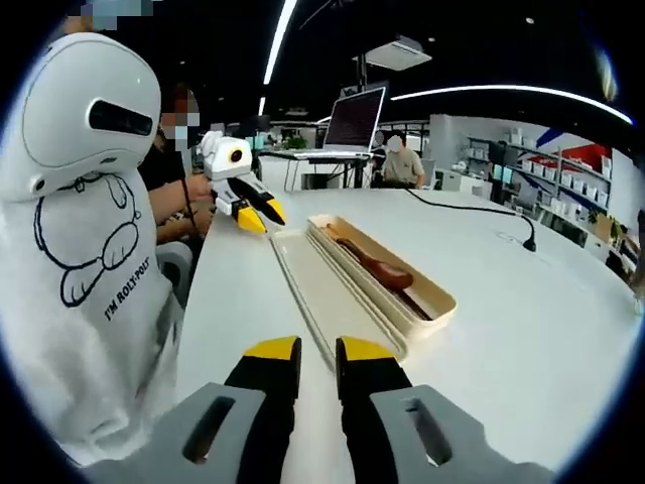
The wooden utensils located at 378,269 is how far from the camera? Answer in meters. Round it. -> 0.20 meters
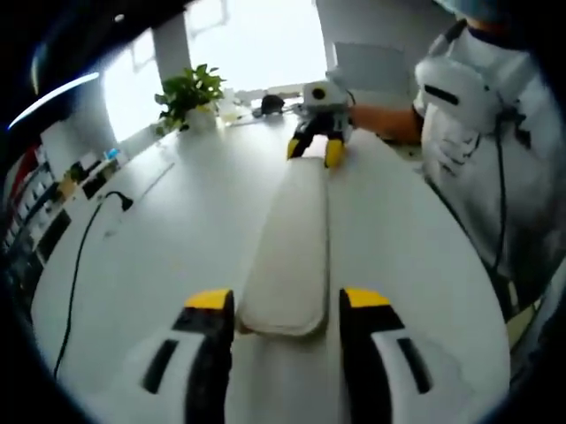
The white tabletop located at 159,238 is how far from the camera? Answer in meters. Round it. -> 0.22 meters
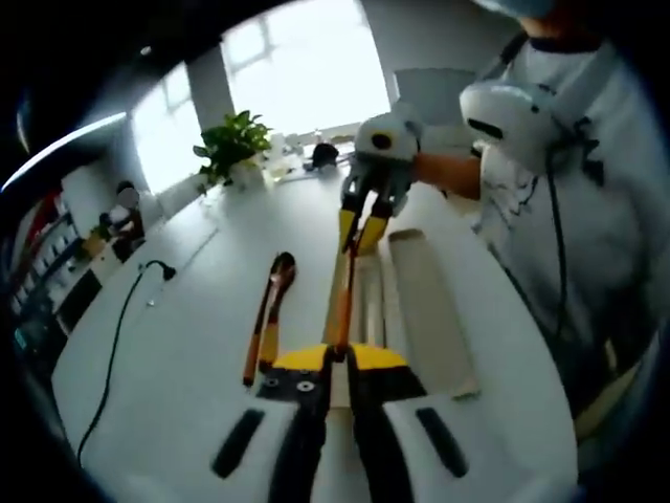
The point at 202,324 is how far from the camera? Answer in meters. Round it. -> 0.24 meters
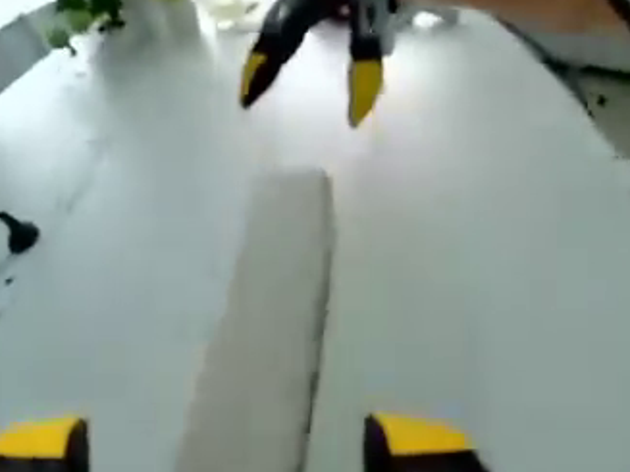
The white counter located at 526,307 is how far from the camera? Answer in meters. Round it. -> 0.23 meters
